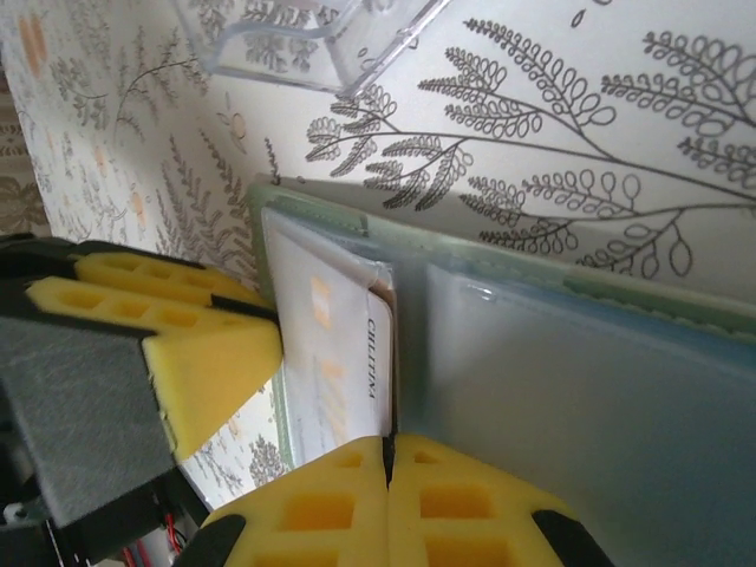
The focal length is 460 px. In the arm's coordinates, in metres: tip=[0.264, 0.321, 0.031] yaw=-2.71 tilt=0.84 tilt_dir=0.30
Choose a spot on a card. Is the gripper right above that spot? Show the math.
Card: pixel (325, 343)
Where the gripper would land: (430, 431)
Gap right in the image ≈ -0.033 m
Gap up in the image ≈ 0.011 m
Image right, in the arm's axes = (cos(yaw), sin(yaw)) = (cos(-2.71), sin(-2.71)) = (-0.908, -0.418)
Image up, in the arm's axes = (-sin(yaw), cos(yaw)) = (0.418, -0.908)
Move = gap right · image right + gap up · image up = -0.033 · (-0.908, -0.418) + 0.011 · (0.418, -0.908) = (0.035, 0.004) m
Goal = tip + move = (0.264, 0.321) + (0.035, 0.004) = (0.299, 0.325) m
Length of the move = √(0.035² + 0.004²) = 0.035 m
Lined up (within 0.02 m)? 0.035 ≥ 0.02, so no
